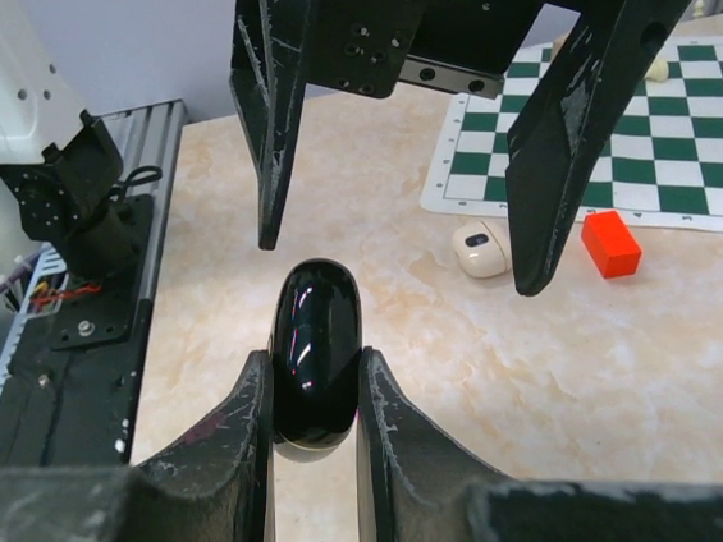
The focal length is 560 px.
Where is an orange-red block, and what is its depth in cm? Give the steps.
Pixel: (612, 246)
Opposite edges: (594, 213), (627, 274)
Span in pixels = sqrt((627 - 594)^2 + (274 - 213)^2) = 69 px
Actual span ≈ 5.5 cm
Distance from the camera = focal length * actual span / span in pixels = 560 * 5.5 / 69 = 44.6 cm
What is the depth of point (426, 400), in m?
0.39
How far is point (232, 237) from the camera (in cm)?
54.2
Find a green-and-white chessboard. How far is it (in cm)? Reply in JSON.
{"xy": [687, 169], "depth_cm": 49.7}
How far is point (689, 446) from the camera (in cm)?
33.8
